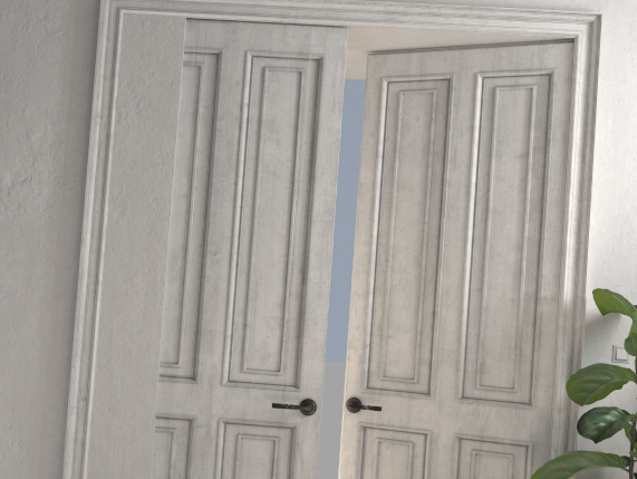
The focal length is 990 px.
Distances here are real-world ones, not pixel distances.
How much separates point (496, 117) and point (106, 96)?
1.91m

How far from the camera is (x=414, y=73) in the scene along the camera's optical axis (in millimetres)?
5128

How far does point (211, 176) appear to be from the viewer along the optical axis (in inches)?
188

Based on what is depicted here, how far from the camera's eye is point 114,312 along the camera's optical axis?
468 cm

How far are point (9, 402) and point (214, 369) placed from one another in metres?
1.00

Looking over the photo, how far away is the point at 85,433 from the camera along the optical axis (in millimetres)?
4619

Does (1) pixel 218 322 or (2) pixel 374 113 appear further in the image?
(2) pixel 374 113

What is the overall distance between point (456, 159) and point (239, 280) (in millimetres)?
1244

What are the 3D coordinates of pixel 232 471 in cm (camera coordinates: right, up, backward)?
(-41, -111, -466)

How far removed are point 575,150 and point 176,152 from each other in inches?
74.3

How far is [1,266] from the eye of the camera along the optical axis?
15.4 feet

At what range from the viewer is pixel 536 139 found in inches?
192

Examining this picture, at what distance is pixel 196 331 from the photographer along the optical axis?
4717 millimetres

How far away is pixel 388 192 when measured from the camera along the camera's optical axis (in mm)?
5130

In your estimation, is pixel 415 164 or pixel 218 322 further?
pixel 415 164

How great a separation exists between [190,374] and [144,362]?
0.23m

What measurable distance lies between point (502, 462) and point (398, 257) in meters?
1.13

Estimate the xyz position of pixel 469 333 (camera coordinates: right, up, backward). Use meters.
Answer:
(0.73, -0.46, -4.89)

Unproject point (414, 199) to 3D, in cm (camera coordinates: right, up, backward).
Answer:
(48, 20, -508)

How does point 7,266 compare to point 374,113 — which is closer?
point 7,266

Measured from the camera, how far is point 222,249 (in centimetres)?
474
